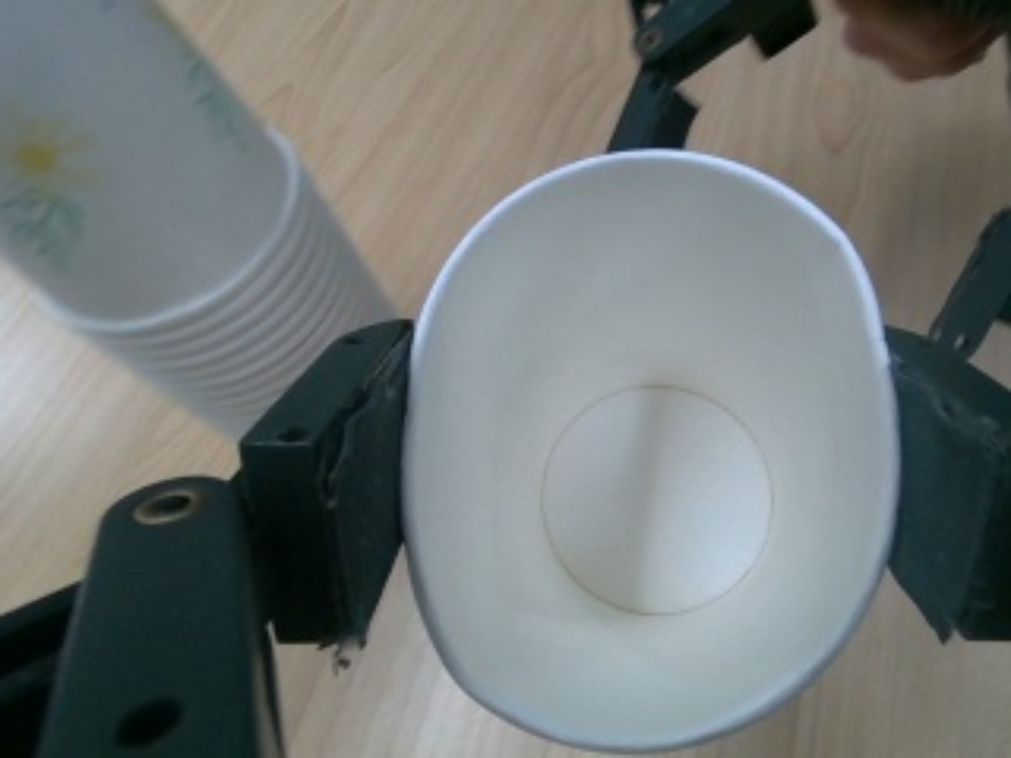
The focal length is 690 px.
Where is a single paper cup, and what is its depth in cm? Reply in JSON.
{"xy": [646, 475], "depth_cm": 13.1}
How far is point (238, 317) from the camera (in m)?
0.171
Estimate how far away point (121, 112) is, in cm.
13.2
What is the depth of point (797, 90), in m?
0.310
